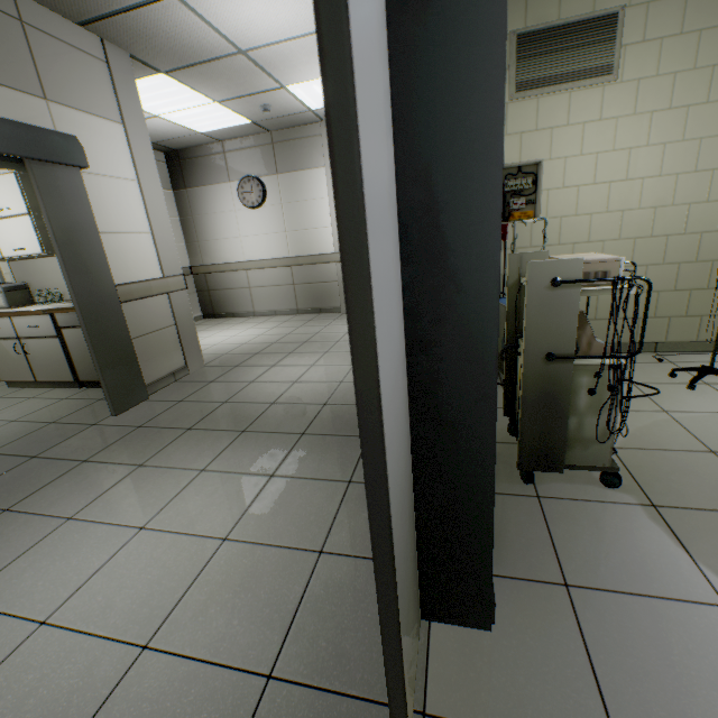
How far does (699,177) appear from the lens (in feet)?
9.98

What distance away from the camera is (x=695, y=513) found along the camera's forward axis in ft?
5.38

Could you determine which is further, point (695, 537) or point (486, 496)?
point (695, 537)

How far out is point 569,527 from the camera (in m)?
1.63

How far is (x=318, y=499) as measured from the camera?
197cm

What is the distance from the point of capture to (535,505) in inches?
70.0

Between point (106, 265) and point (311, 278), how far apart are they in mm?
4143

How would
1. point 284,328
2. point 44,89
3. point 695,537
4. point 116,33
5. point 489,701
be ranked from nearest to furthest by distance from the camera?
point 489,701 → point 695,537 → point 44,89 → point 116,33 → point 284,328

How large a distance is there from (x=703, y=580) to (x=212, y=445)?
2700mm

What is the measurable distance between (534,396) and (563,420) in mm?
182

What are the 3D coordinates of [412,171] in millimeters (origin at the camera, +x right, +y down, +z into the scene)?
(125, -439, 839)

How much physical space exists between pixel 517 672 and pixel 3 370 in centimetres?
582

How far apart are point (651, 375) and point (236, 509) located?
3413 millimetres

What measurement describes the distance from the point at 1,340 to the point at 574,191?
6334mm

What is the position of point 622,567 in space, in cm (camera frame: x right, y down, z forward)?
(104, 82, 142)

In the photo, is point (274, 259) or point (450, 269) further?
point (274, 259)

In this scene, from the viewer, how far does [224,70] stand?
4.06 meters

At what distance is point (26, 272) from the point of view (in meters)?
4.49

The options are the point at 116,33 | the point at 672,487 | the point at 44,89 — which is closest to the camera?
the point at 672,487

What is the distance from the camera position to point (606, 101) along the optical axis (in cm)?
303

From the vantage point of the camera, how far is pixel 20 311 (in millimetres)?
3867

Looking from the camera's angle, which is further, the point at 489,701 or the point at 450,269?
the point at 489,701

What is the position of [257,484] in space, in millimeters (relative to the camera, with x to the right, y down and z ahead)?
(-609, 750, 2152)
